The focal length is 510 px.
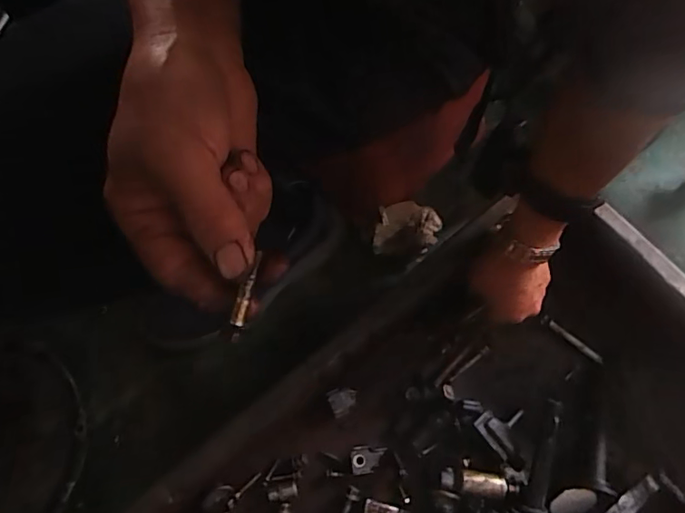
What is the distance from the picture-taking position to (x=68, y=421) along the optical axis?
0.55m

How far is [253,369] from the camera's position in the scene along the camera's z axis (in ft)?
1.94

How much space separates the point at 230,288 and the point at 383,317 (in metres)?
0.29

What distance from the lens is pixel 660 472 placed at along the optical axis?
51.9cm

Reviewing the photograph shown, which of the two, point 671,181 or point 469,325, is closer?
point 469,325

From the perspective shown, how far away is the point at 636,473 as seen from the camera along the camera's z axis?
524 mm

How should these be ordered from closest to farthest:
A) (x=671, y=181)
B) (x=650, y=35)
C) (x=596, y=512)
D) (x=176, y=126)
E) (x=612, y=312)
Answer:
(x=176, y=126), (x=650, y=35), (x=596, y=512), (x=612, y=312), (x=671, y=181)

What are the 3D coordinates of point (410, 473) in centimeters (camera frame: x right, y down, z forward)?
(7.4, 23.5, 54.9)

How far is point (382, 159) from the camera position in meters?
0.51

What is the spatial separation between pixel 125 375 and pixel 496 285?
0.43 m

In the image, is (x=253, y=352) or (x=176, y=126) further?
(x=253, y=352)

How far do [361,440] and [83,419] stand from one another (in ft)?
0.98

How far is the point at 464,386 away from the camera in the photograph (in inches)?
22.60

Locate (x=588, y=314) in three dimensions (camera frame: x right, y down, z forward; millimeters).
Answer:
(283, 67, 581)

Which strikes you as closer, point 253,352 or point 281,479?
point 281,479

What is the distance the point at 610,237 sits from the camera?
0.58m

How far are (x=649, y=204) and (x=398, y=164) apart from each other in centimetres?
36.7

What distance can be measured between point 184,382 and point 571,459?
16.91 inches

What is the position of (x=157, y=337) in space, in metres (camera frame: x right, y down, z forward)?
(-0.214, 0.094, 0.593)

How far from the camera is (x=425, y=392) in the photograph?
0.56 metres

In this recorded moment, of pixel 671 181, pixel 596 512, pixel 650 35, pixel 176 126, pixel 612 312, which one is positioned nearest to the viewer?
pixel 176 126

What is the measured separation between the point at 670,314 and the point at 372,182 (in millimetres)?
357

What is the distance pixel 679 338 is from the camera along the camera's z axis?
0.55 meters
